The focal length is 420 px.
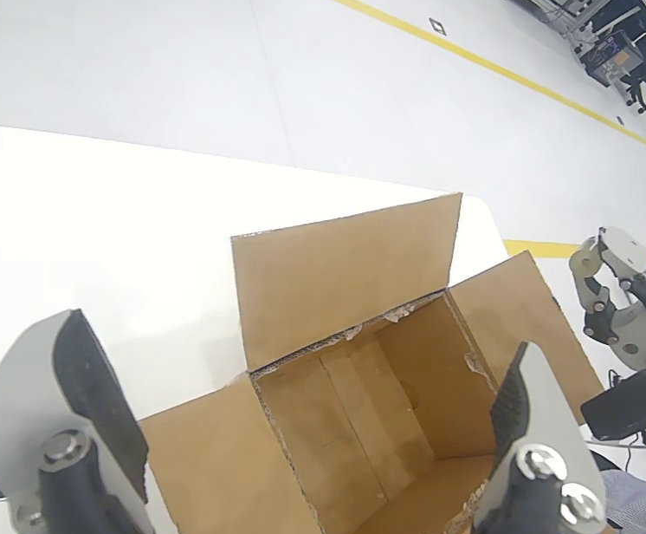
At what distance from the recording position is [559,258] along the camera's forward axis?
8.482 ft

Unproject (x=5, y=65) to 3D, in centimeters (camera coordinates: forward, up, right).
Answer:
(124.3, 59.5, -93.3)

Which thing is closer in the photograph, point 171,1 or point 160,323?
point 160,323

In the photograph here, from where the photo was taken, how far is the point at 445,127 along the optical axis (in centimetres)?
250.0

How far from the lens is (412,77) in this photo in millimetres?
2540

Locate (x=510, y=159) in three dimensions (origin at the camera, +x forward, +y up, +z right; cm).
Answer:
(279.2, 69.3, 122.2)

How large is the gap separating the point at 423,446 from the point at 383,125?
72.70 inches

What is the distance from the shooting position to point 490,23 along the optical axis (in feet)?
12.171

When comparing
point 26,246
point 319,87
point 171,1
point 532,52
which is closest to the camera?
point 26,246

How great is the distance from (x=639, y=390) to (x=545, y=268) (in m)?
2.391

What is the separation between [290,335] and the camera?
371 mm

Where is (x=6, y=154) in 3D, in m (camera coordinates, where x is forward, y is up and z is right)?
(0.496, 0.134, -0.376)

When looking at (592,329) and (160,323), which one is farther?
(160,323)

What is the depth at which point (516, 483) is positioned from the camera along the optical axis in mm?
77

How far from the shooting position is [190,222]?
1.906ft

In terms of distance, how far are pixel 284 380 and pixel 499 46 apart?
393.7 cm

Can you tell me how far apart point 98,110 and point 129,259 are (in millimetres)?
1067

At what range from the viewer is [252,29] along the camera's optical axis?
1.942 meters

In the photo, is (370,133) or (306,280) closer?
(306,280)

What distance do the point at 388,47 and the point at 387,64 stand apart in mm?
164

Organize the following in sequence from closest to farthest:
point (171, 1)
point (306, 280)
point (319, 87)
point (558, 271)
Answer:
point (306, 280), point (171, 1), point (319, 87), point (558, 271)

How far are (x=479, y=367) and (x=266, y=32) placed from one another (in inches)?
76.05

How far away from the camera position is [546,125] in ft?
11.310
